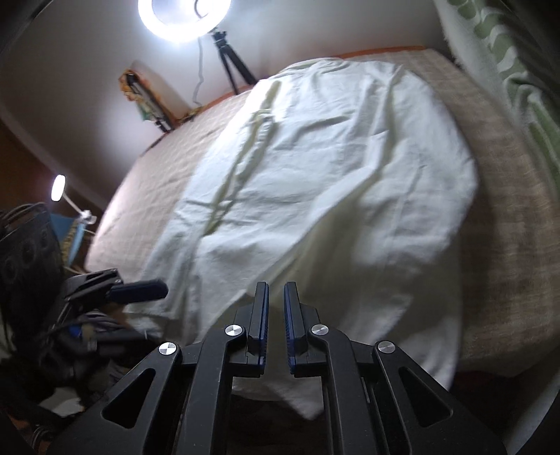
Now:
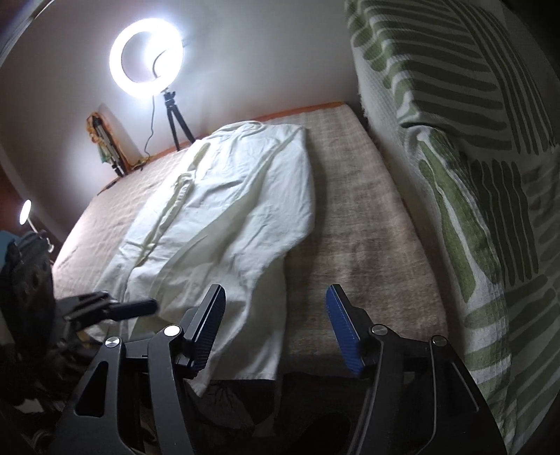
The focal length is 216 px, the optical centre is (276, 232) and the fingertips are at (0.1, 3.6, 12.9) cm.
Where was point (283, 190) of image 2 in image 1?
[425, 127]
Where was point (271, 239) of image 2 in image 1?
[441, 184]
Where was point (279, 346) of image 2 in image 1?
[457, 339]
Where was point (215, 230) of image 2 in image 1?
[333, 176]
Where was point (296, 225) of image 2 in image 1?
[460, 172]
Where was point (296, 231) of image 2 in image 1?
[464, 180]
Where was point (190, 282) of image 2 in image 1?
[308, 255]
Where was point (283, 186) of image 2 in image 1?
[423, 122]
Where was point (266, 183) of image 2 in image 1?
[396, 118]
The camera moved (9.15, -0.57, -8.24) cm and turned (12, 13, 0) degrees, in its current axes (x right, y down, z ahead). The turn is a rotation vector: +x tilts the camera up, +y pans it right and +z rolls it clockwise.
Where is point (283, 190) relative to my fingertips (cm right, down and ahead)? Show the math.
Match in image 1: (425, 127)
Lens distortion: too large to triangulate
Depth ≈ 30.1 cm
Right of the camera = (x - centre x) · depth / focal length = (283 - 276) · 30.1 / 216 = 1.0 cm
Down from the camera = (y - centre y) · depth / focal length = (190 - 232) · 30.1 / 216 = -5.9 cm
Offset = (right, down, depth) - fingertips = (1.0, -5.9, 30.1) - (0.1, 3.6, 12.9) = (0.9, -9.5, 17.2) cm
Between the fingers? no
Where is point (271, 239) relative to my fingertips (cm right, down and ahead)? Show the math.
Match in image 1: (441, 184)
Lens distortion: too large to triangulate
Depth ≈ 24.8 cm
Right of the camera = (x - centre x) · depth / focal length = (271 - 276) · 24.8 / 216 = -0.6 cm
Down from the camera = (y - centre y) · depth / focal length = (239 - 232) · 24.8 / 216 = 0.8 cm
Offset = (right, down, depth) - fingertips = (-0.6, 0.8, 24.8) - (0.1, 3.6, 12.9) = (-0.7, -2.8, 11.9) cm
Between the fingers? no
